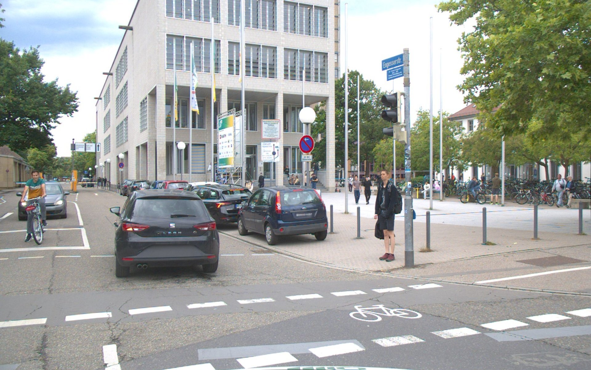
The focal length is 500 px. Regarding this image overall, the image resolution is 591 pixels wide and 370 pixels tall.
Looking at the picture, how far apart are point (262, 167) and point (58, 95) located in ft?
96.6

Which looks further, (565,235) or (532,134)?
(532,134)

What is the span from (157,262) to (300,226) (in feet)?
18.4

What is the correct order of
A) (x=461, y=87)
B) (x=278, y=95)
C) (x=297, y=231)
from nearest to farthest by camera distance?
1. (x=297, y=231)
2. (x=461, y=87)
3. (x=278, y=95)

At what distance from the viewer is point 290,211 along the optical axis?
503 inches

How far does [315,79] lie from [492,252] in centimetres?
4295

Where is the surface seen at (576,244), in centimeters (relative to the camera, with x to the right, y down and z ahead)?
(628, 135, 1130)

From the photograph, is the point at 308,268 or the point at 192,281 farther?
the point at 308,268

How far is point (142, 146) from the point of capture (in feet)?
170

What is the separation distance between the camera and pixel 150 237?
300 inches

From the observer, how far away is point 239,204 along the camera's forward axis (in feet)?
54.6

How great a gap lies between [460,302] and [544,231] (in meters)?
9.23

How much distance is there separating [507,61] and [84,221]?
1620cm

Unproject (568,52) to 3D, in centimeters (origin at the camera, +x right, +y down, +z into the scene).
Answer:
(606, -279, 1123)

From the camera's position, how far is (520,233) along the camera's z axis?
13.9 meters

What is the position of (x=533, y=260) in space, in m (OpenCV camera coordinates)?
(4.56, 1.46, 9.73)

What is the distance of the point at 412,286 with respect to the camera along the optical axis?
7.60m

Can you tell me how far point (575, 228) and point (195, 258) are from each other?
477 inches

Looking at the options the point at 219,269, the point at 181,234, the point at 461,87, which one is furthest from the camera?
the point at 461,87

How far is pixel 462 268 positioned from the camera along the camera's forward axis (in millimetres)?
9099

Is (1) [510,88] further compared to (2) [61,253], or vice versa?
(1) [510,88]

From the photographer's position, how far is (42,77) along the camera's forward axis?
6025 centimetres

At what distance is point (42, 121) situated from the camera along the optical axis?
6283cm
